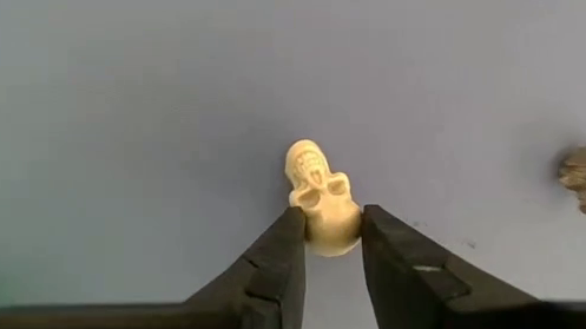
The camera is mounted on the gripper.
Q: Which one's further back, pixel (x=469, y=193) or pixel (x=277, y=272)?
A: pixel (x=469, y=193)
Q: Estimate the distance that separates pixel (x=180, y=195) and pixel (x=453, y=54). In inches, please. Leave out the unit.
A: 3.8
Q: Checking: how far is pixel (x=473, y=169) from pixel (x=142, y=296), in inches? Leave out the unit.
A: 4.5
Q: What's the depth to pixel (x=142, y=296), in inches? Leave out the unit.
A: 4.6
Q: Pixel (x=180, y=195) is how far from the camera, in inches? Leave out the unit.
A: 4.5
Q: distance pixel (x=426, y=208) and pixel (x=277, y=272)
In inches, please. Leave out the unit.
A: 3.1
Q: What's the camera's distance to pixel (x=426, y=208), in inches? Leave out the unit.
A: 5.2
